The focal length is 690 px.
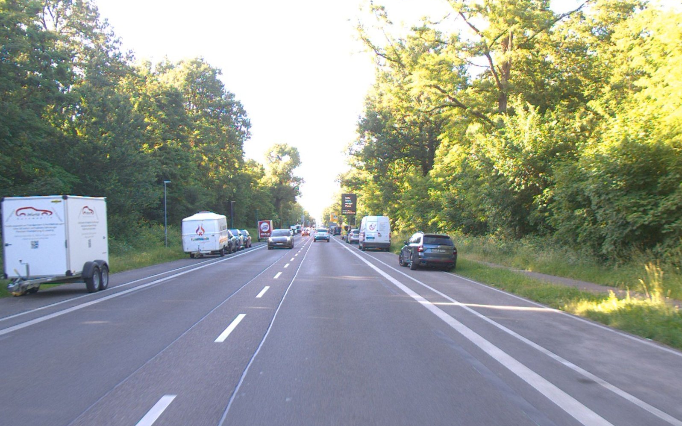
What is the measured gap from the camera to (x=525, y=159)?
31.6m

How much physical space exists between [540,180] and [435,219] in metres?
27.2

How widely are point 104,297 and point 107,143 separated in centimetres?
2273

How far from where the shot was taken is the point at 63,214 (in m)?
16.6

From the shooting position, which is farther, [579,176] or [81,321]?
[579,176]

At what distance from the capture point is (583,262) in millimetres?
23406

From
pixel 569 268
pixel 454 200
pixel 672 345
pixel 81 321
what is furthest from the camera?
pixel 454 200

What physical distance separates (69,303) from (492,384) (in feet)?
36.8

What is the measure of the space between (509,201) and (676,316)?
22921 millimetres

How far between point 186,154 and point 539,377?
68122 millimetres

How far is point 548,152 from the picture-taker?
3297 centimetres

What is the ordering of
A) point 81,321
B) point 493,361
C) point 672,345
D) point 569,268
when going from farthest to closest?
point 569,268 → point 81,321 → point 672,345 → point 493,361

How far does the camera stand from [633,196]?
2143 centimetres

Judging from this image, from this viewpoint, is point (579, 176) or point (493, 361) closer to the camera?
point (493, 361)

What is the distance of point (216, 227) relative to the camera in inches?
1536

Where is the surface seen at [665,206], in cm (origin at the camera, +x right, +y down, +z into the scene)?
(983, -18, 2088)

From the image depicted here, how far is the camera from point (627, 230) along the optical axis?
21.7m

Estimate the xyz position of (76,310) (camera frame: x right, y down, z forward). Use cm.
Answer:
(-521, 184, 1356)

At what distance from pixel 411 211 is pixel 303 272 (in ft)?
155

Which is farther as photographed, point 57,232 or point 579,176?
point 579,176

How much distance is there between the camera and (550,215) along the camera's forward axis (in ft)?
105

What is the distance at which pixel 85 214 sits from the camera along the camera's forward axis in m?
17.7

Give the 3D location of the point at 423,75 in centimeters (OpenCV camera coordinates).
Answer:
(443, -701, 3717)
